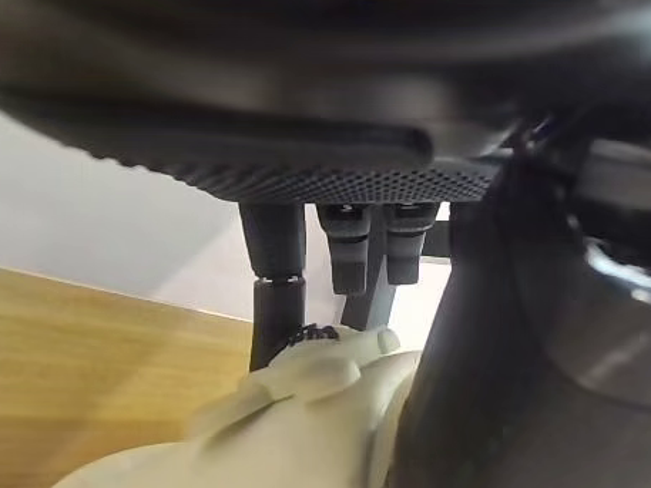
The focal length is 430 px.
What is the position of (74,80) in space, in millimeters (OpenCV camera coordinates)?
(-29, -19, 56)

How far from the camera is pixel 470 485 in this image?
0.062 metres

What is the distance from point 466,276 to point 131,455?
89 millimetres

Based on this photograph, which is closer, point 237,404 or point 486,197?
point 486,197

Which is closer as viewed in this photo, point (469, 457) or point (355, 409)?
point (469, 457)

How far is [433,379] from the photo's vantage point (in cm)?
6.7

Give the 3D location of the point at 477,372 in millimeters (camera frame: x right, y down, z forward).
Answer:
(22, 18, 59)

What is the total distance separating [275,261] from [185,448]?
2.26 inches

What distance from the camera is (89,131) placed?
0.061 meters

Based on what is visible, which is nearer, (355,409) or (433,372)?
(433,372)

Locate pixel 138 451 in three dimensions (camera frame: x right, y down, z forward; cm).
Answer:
(-4.2, 4.8, 10.7)

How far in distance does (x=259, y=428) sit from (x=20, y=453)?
0.088 metres

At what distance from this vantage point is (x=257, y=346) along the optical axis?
5.66 inches

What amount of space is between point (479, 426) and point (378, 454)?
3.0cm

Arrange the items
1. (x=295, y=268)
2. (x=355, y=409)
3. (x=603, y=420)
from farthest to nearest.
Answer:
(x=295, y=268), (x=355, y=409), (x=603, y=420)

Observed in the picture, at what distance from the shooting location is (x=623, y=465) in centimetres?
5.3

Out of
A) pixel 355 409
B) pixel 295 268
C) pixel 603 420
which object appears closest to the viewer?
pixel 603 420

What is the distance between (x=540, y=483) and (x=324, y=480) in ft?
0.135

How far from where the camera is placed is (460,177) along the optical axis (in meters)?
0.075

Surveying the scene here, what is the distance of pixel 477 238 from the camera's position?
0.060 m

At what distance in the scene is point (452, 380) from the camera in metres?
0.063

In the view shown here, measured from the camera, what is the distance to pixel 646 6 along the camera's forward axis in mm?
41

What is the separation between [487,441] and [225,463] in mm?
57
